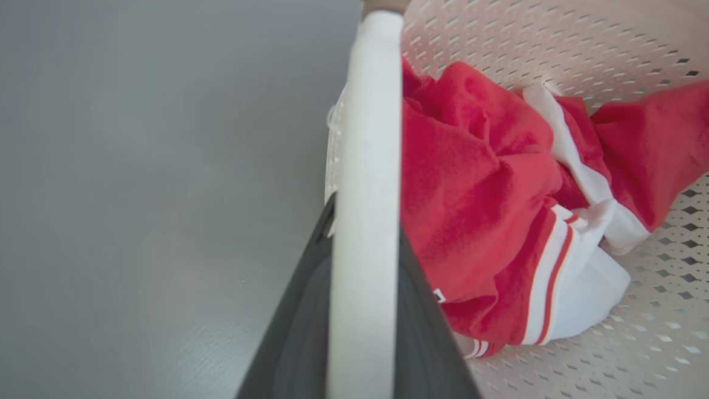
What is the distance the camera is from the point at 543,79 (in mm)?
194

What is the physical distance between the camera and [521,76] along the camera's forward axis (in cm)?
19.2

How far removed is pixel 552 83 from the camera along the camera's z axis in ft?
0.643

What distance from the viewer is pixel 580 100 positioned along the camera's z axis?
7.93 inches

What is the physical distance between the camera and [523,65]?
183 mm
